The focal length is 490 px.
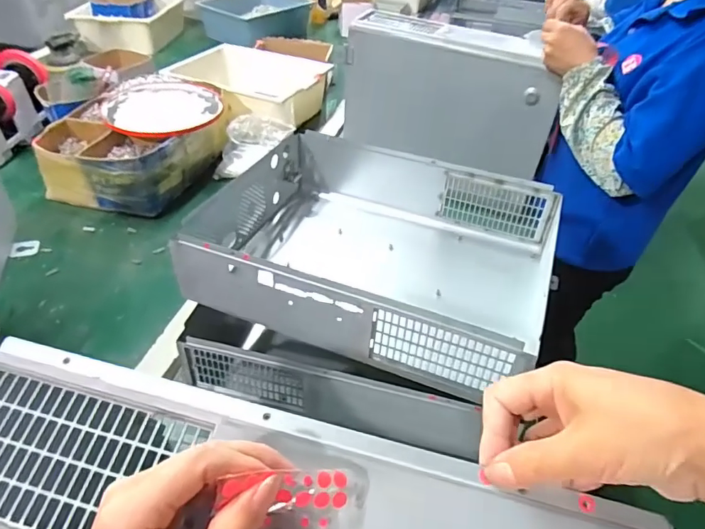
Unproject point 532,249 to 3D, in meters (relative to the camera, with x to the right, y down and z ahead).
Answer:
(0.269, -0.022, 0.728)

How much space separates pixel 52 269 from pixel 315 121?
70.8cm

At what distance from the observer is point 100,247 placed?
0.863m

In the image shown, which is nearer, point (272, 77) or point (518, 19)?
point (272, 77)

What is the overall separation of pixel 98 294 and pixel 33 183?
41.8cm

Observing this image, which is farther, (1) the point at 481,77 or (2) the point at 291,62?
(2) the point at 291,62

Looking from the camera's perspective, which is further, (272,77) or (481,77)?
(272,77)

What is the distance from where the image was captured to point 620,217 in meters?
0.851

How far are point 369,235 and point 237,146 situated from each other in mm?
489

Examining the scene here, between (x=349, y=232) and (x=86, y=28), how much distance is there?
4.032ft

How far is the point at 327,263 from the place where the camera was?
2.294 feet

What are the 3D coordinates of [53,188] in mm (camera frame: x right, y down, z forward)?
(-574, -145, 935)

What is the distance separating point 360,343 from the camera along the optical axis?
0.538m

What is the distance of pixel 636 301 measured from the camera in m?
1.930

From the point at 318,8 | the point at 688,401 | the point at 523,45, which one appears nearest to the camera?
the point at 688,401

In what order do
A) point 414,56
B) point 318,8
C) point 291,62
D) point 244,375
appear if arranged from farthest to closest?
1. point 318,8
2. point 291,62
3. point 414,56
4. point 244,375

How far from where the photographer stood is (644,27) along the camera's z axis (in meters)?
0.737

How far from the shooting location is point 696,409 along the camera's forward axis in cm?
20.6

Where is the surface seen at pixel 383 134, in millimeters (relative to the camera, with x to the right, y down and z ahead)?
(76, -319, 1198)

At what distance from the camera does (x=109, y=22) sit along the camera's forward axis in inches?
57.63

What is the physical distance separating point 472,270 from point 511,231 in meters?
0.093

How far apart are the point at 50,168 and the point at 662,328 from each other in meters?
1.976

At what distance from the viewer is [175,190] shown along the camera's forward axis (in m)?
0.959
